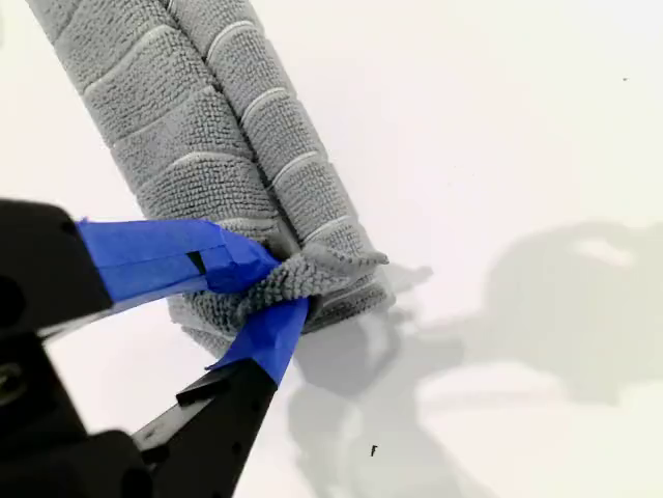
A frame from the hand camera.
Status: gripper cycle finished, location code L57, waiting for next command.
Q: How far is the spot at (x=196, y=206) from me, looking through this camera? Tell me briefly.
A: 0.150 m from the camera.
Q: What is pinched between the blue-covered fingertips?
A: A bit of grey fabric
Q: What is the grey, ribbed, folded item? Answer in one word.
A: Towel
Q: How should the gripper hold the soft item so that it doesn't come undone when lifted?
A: Grip through several layers at once and lift it slowly.
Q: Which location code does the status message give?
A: The location code is L57.
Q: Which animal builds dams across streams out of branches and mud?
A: The beaver
Q: depth of the towel at (x=175, y=126)
Tell me briefly.
A: 0.152 m from the camera.
